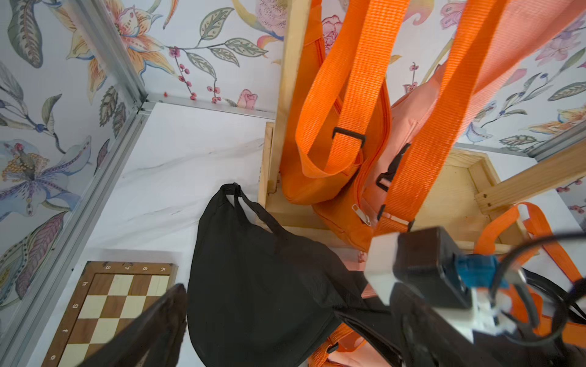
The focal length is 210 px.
Do I correct left or right to get aligned with the black bag at (271, 283)?
Answer:
Left
Do I correct left or right to get aligned with the orange strap at (371, 27)?
Answer:
Right
How far forward, along the gripper's axis, is the orange strap at (371, 27) from the tips of the jaws?
Answer:
102 millimetres
